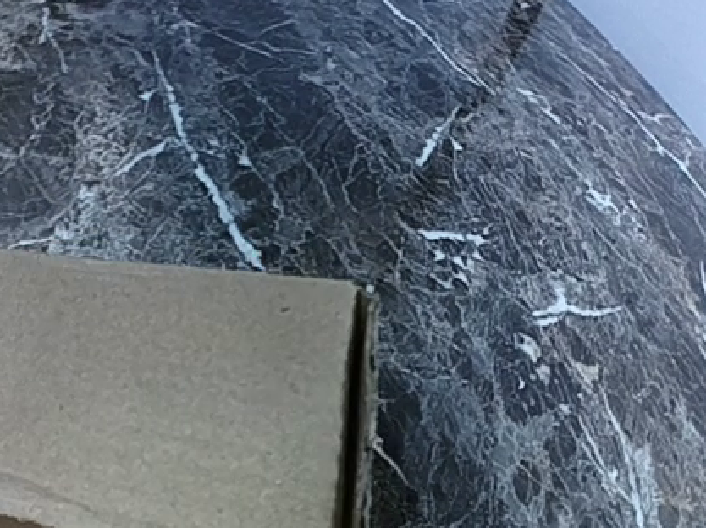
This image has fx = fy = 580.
Depth estimate for pixel (109, 156), please. No need to be exact. Use a full sentence.
=> The picture puts pixel (109, 156) at a depth of 261 millimetres.
How far into the scene is pixel (430, 283), counting from the camera? No need to be exact. Use a full sentence.
=> The camera sees pixel (430, 283) at a depth of 275 millimetres.
How far away from the viewer does pixel (623, 232) sit? No need to be exact. Use a full sentence.
=> The range from the camera to pixel (623, 232) is 361 millimetres.
